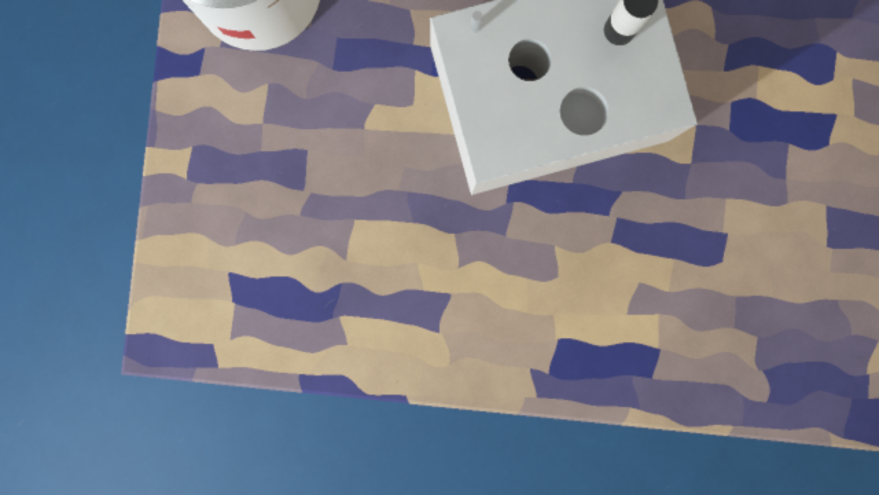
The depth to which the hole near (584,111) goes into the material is 0.02 meters.
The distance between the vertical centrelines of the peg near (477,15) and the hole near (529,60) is 0.03 meters.
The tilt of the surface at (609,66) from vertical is 90°.
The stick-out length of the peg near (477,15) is 0.03 meters.
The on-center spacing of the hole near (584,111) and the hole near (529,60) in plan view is 0.04 meters.
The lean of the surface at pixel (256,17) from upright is 0°.
